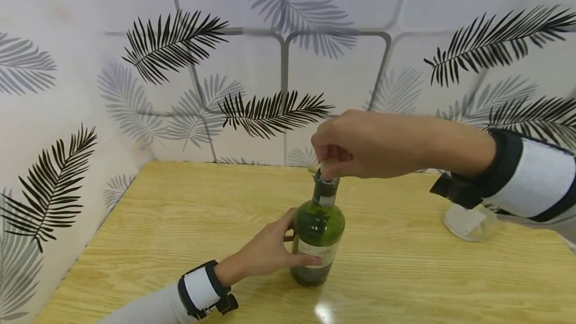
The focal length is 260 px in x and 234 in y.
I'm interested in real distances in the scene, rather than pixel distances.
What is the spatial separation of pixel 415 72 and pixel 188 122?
1.690 feet

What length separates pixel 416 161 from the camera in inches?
8.52

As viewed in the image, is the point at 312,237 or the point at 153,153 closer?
the point at 312,237

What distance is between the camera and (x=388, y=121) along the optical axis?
0.747 ft

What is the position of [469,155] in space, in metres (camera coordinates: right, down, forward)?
(0.131, -0.006, 0.198)

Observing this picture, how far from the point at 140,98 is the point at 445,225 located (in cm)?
76.2

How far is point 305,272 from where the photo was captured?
0.442m

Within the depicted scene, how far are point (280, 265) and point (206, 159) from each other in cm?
46.4

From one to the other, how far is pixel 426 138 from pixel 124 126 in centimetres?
67.0

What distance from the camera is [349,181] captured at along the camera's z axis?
2.387 feet

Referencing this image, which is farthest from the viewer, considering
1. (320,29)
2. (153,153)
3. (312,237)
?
(153,153)

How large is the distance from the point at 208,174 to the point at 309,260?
43.8cm

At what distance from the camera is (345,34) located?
1.555 ft

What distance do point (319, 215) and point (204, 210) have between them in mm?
358

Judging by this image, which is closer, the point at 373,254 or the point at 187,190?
the point at 373,254

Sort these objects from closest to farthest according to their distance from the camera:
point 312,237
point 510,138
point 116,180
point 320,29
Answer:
point 510,138, point 312,237, point 320,29, point 116,180

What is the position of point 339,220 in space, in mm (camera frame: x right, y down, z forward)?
(73, 91, 377)

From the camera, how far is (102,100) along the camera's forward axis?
0.557 m

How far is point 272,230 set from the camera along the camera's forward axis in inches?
15.79

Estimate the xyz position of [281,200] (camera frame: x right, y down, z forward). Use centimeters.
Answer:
(-1.6, 10.4, 65.4)

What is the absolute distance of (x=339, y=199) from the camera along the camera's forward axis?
67.7cm

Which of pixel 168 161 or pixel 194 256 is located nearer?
pixel 194 256

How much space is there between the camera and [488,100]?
1.867 feet
